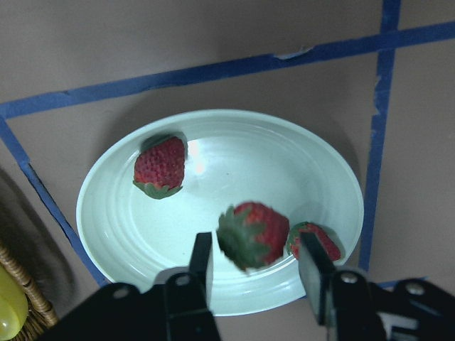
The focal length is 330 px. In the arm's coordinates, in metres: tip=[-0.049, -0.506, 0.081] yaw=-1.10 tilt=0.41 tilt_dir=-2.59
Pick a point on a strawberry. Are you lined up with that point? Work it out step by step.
Strawberry: at (252, 232)
Going straight down, the gripper lands at: (247, 162)
Gap right in the picture ≈ -0.002 m
Gap up in the picture ≈ 0.018 m (as if seen from straight overhead; perspective puts the point's pixel below the landing spot)
Picture right, in the arm's axes = (cos(yaw), sin(yaw)) = (cos(-1.10), sin(-1.10)) = (0.454, -0.891)
Picture up, in the arm's axes = (-sin(yaw), cos(yaw)) = (0.891, 0.454)
Move = gap right × picture right + gap up × picture up = -0.002 × (0.454, -0.891) + 0.018 × (0.891, 0.454) = (0.015, 0.010) m
Target = tip + move = (-0.049, -0.506) + (0.015, 0.010) = (-0.034, -0.496) m
Length of the move = √(0.015² + 0.010²) = 0.018 m
Lined up (within 0.02 m)? 0.018 < 0.02, so yes
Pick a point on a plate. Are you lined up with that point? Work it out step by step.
Plate: at (247, 155)
Going straight down, the gripper lands at: (247, 162)
Gap right in the picture ≈ 0.000 m
Gap up in the picture ≈ 0.006 m
Picture right, in the arm's axes = (cos(yaw), sin(yaw)) = (cos(-1.10), sin(-1.10)) = (0.454, -0.891)
Picture up, in the arm's axes = (-sin(yaw), cos(yaw)) = (0.891, 0.454)
Move = gap right × picture right + gap up × picture up = 0.000 × (0.454, -0.891) + 0.006 × (0.891, 0.454) = (0.005, 0.003) m
Target = tip + move = (-0.049, -0.506) + (0.005, 0.003) = (-0.044, -0.503) m
Length of the move = √(0.005² + 0.003²) = 0.006 m
Lined up (within 0.02 m)? 0.006 < 0.02, so yes
